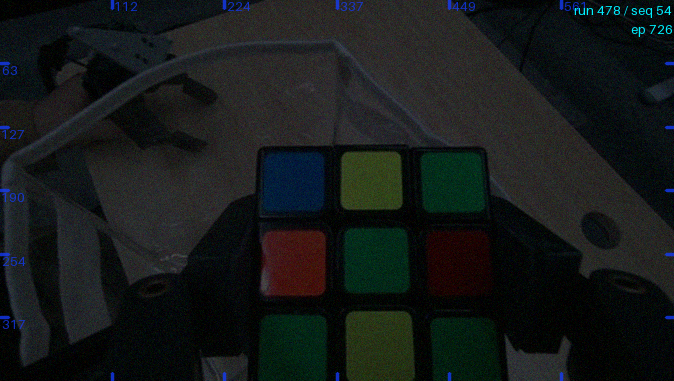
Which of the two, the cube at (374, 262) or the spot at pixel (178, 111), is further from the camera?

spot at pixel (178, 111)

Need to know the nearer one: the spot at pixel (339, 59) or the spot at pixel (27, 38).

spot at pixel (339, 59)

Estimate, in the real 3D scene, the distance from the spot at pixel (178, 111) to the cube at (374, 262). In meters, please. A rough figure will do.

0.45

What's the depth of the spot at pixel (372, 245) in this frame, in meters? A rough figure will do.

0.08

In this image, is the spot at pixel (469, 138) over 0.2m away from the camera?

yep

